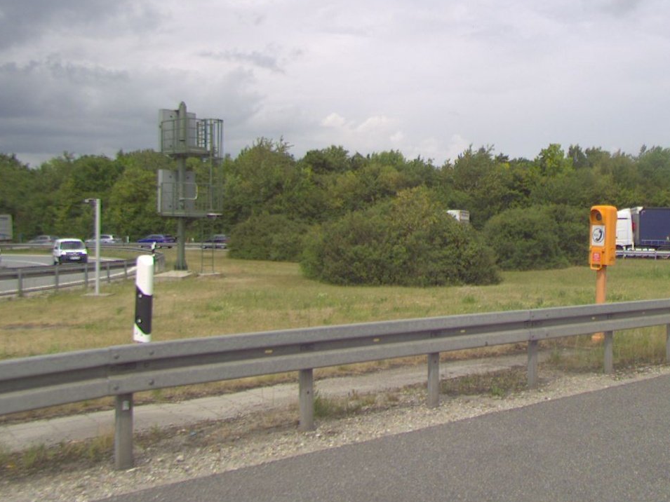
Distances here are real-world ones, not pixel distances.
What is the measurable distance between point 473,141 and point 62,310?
2258 inches

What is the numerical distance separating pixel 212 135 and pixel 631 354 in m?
21.7

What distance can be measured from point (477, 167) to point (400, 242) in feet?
147

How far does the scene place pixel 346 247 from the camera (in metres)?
24.2

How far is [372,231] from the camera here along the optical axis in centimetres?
2482

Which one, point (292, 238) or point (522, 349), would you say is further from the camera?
point (292, 238)

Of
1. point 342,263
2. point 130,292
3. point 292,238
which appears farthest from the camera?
point 292,238

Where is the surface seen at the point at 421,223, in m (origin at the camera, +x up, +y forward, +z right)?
(0.98, 25.24, 3.18)

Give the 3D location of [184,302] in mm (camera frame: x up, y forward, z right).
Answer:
(-1141, 16647, -3404)

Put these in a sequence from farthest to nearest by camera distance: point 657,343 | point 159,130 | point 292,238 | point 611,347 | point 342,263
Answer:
point 292,238 > point 159,130 > point 342,263 > point 657,343 > point 611,347

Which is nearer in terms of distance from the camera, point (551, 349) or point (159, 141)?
point (551, 349)

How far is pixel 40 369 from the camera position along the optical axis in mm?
8703

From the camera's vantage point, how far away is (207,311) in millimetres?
14365

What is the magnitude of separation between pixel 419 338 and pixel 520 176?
203ft

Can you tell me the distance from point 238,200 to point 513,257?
4713 centimetres

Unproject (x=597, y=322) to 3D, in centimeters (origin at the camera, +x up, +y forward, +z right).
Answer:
(-76, 736, 288)

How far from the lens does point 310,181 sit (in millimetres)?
78099

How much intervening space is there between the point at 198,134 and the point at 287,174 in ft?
174

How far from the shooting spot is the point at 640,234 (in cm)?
5153

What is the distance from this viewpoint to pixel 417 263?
24127 millimetres

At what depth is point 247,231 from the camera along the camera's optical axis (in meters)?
53.8

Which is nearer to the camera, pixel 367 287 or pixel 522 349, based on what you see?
pixel 522 349

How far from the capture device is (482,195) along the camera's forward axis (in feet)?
210
